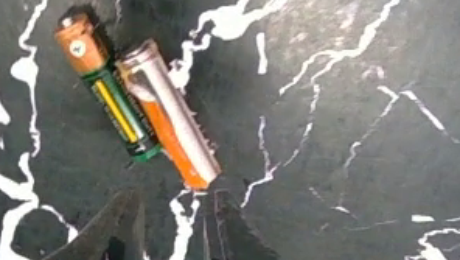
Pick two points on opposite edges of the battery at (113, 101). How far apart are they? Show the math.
Actual size ≈ 4.4 cm
Endpoints: (67, 14), (144, 160)
Size in the image = sqrt((144 - 67)^2 + (160 - 14)^2) = 165 px
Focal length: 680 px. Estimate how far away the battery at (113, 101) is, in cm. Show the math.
Depth = focal length * actual size / size in the image = 680 * 4.4 / 165 = 18.1 cm
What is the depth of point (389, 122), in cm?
19.1
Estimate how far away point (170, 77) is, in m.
0.178
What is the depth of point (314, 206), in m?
0.204
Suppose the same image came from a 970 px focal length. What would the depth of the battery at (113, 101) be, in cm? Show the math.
Depth = focal length * actual size / size in the image = 970 * 4.4 / 165 = 25.9 cm
